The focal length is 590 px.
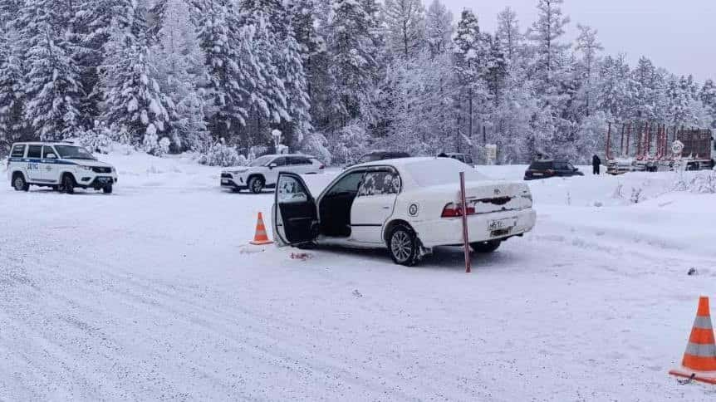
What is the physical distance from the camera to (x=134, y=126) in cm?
4259

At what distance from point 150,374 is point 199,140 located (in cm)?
4276

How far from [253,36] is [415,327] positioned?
49048mm

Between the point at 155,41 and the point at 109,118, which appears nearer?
the point at 109,118

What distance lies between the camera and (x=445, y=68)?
5884 cm

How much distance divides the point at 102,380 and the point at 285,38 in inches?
2075

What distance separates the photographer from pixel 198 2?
5472 cm

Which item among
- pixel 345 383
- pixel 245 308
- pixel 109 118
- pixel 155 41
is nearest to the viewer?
pixel 345 383

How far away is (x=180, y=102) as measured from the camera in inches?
1752

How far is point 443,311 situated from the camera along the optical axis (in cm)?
639

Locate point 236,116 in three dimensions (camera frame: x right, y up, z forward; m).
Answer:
(-10.36, 7.18, 50.50)

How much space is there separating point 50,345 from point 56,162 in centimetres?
1898

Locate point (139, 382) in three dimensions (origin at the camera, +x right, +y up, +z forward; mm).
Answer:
(-1621, -1344, 4391)

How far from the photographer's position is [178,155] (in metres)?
41.2

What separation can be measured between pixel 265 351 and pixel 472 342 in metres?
1.83

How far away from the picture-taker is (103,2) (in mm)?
51438

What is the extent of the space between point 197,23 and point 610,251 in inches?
1998

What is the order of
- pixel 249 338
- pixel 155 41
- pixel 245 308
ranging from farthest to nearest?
1. pixel 155 41
2. pixel 245 308
3. pixel 249 338

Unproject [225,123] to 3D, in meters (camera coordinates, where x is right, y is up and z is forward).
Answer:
(-11.46, 6.72, 51.28)

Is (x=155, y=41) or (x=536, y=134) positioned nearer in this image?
(x=155, y=41)

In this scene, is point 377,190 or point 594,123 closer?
point 377,190

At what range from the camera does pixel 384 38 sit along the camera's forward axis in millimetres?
70688

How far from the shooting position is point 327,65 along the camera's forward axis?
58156 mm
